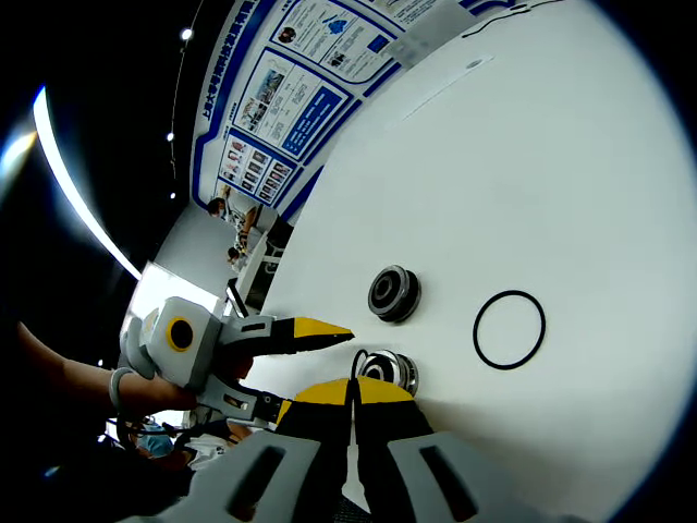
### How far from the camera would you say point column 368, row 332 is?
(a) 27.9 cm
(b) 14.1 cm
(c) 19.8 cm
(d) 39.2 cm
(c) 19.8 cm

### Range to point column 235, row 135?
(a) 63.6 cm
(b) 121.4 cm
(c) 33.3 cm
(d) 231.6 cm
(d) 231.6 cm

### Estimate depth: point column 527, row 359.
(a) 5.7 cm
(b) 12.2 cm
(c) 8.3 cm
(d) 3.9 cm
(c) 8.3 cm

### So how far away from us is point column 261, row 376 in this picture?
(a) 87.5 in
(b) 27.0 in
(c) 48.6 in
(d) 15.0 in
(d) 15.0 in

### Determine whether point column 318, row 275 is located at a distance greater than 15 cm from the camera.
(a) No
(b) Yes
(b) Yes

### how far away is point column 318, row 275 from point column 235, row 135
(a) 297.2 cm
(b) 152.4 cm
(a) 297.2 cm

